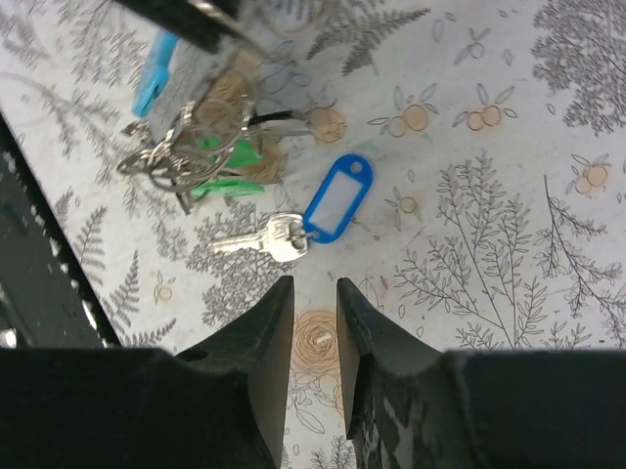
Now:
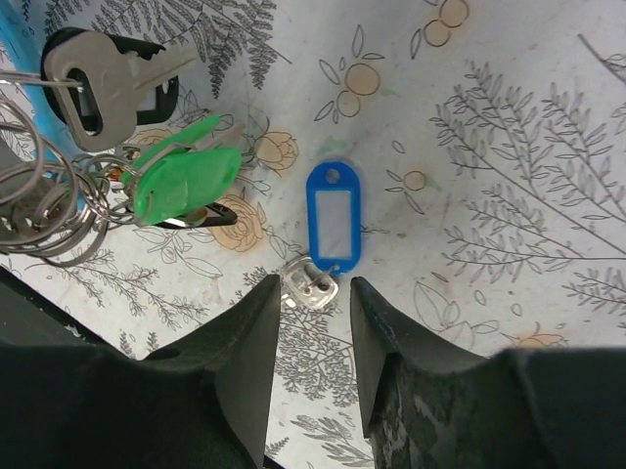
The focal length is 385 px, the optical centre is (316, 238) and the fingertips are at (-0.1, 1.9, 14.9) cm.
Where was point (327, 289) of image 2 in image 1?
[297, 249]
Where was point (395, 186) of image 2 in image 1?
[393, 201]
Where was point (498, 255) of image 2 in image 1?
[430, 286]
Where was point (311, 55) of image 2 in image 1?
[394, 79]
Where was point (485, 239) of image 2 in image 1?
[428, 271]
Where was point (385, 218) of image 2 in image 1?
[373, 219]
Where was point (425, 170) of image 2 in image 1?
[419, 202]
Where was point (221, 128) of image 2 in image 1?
[296, 82]
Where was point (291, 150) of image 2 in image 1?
[338, 132]
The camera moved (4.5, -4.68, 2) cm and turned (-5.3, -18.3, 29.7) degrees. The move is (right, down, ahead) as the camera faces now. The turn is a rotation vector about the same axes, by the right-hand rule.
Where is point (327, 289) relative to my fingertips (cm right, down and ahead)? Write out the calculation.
Same point in image 1: (297, 249)
Lens distortion: small
With the camera's turn undone = (297, 249) rotated by (5.3, 18.3, -29.7) degrees = (416, 190)
Parallax in y = 190 - 289 = -99 px
Pixels from centre = 190 - 238 = -48 px
Depth = (focal length * move down - pixels from centre * move ahead) / parallax = (385 * (-4.68) - (-48) * 2) / (-99) = (-1801.8 - (-96)) / (-99) = -1705.8 / (-99) = 17.2 cm
Right of the camera = (x - centre x) * depth / focal length = (327 - 316) * 17.2 / 385 = 0.5 cm
Down from the camera = (y - centre y) * depth / focal length = (289 - 238) * 17.2 / 385 = 2.3 cm
From the fingertips = (right, down, depth) - fingertips = (0.5, 2.3, 17.2) - (-0.1, 1.9, 14.9) = (0.6, 0.4, 2.3) cm
Between the fingers? no
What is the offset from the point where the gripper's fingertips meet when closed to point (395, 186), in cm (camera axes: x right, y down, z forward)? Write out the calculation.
Same point in image 1: (393, 201)
Lens distortion: small
With the camera's turn undone = (393, 201) rotated by (5.3, 18.3, -29.7) degrees = (487, 87)
Parallax in y = 87 - 186 = -99 px
Pixels from centre = 87 - 238 = -151 px
Depth = (focal length * move down - pixels from centre * move ahead) / parallax = (385 * (-4.68) - (-151) * 2) / (-99) = (-1801.8 - (-302)) / (-99) = -1499.8 / (-99) = 15.1 cm
Right of the camera = (x - centre x) * depth / focal length = (395 - 316) * 15.1 / 385 = 3.1 cm
Down from the camera = (y - centre y) * depth / focal length = (186 - 238) * 15.1 / 385 = -2.0 cm
From the fingertips = (right, down, depth) - fingertips = (3.1, -2.0, 15.1) - (-0.1, 1.9, 14.9) = (3.2, -3.9, 0.2) cm
Between the fingers? no
